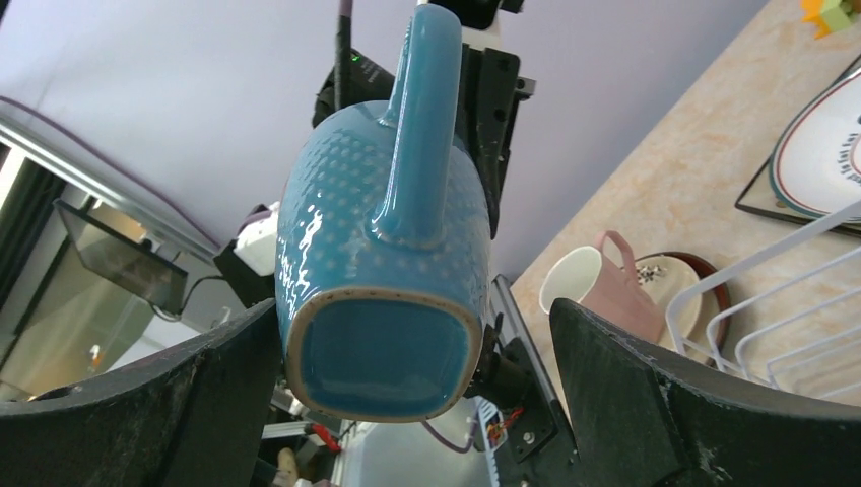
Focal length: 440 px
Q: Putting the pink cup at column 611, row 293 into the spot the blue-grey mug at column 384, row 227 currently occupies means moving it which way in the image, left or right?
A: left
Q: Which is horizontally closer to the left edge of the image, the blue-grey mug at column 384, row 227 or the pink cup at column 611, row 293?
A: the blue-grey mug
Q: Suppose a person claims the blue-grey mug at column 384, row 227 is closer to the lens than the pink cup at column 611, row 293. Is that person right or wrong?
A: right
